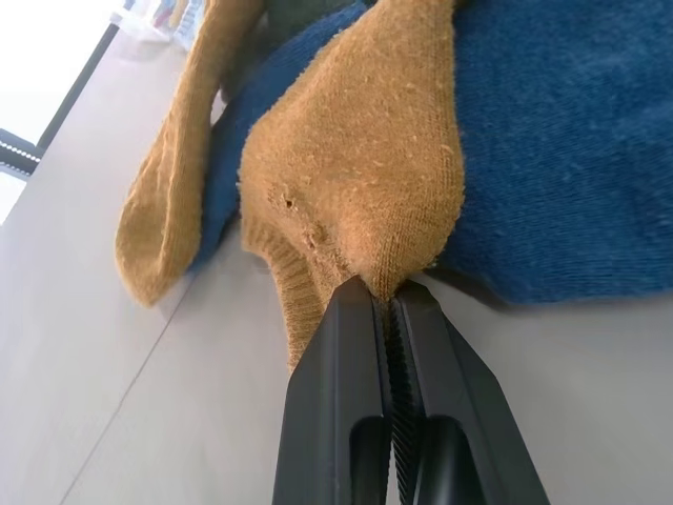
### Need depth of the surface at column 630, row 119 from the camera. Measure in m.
Approximately 0.081 meters.

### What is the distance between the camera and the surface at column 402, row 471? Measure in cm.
Approximately 7.0 centimeters.

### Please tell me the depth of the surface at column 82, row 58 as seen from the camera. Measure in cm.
Approximately 61.6 centimeters.

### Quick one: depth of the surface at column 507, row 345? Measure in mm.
Approximately 91 millimeters.

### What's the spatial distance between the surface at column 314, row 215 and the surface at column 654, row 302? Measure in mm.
Approximately 78 millimeters.

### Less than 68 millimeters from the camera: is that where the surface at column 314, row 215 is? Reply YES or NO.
NO.

